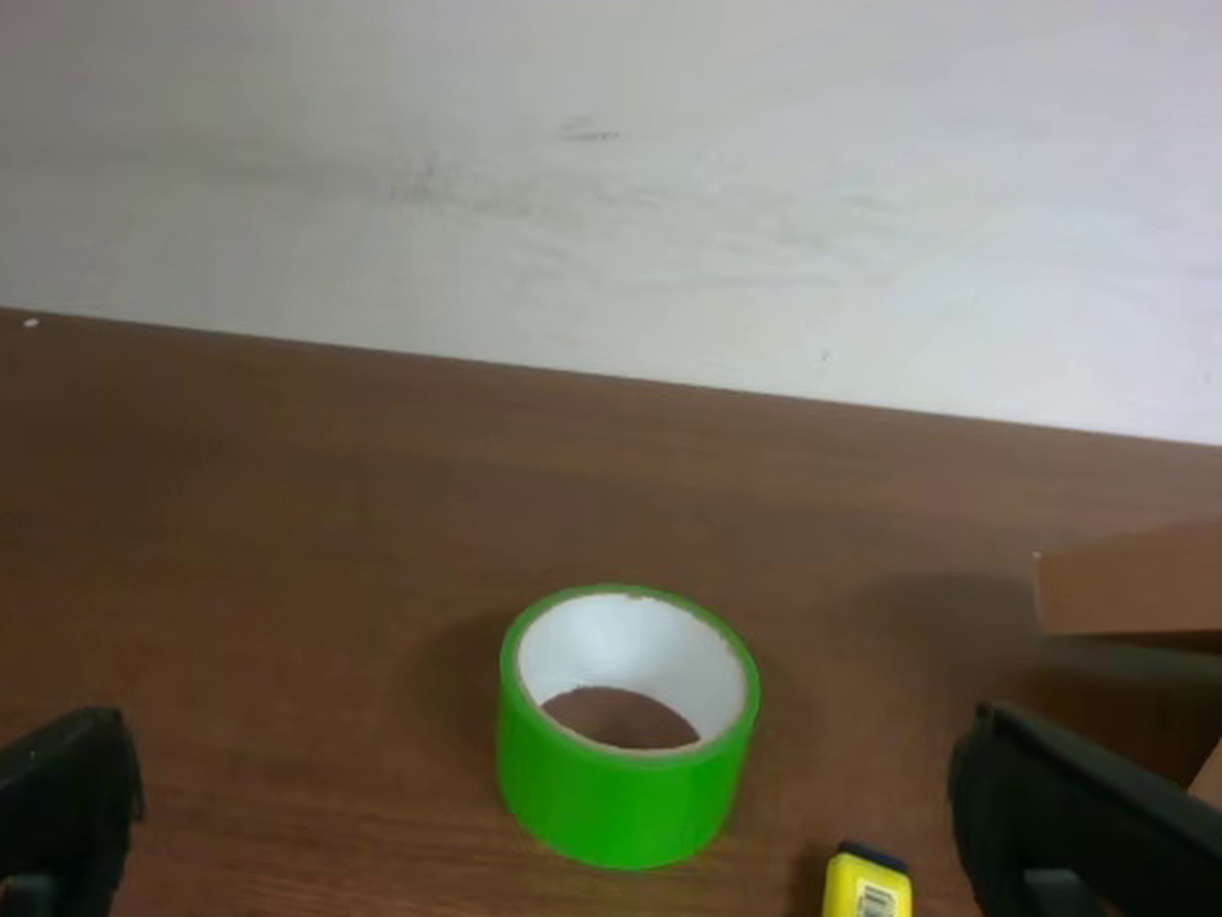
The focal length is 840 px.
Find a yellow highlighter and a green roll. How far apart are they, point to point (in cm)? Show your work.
Yellow highlighter: pixel (858, 876), depth: about 26.4 cm
Green roll: pixel (622, 809), depth: about 26.2 cm
Offset across the image: about 7.8 cm
Depth offset = 26.4 - 26.2 = 0.2 cm
Straight-line distance = sqrt(offset across the image^2 + depth offset^2) = sqrt(7.8^2 + 0.2^2) = 7.8 cm
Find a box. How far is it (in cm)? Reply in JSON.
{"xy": [1181, 589], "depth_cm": 30.1}
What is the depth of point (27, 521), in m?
0.417
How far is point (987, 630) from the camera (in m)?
0.402
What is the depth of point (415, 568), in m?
0.410
